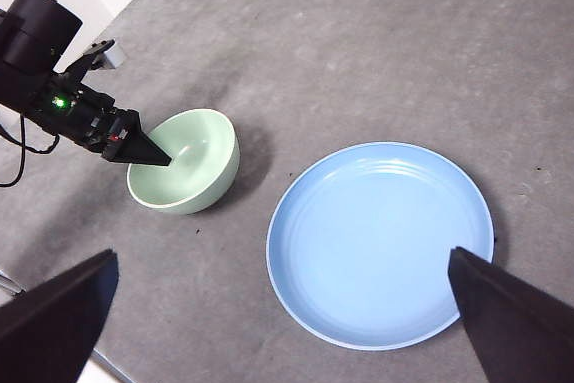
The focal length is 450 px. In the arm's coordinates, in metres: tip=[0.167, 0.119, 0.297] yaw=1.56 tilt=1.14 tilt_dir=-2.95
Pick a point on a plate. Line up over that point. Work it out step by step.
Plate: pixel (380, 240)
Going straight down, the gripper lands: below the picture
Gap right in the picture ≈ -0.015 m
Gap up in the picture ≈ 0.159 m
Picture right, in the arm's axes = (cos(yaw), sin(yaw)) = (cos(1.56), sin(1.56)) = (0.011, 1.000)
Picture up, in the arm's axes = (-sin(yaw), cos(yaw)) = (-1.000, 0.011)
Move = gap right × picture right + gap up × picture up = -0.015 × (0.011, 1.000) + 0.159 × (-1.000, 0.011) = (-0.159, -0.013) m
New position = tip + move = (0.167, 0.119) + (-0.159, -0.013) = (0.008, 0.106) m
Distance to move = √((-0.159)² + (-0.013)²) = 0.160 m
Lined up before the move (within 0.02 m)? 0.160 ≥ 0.02, so no
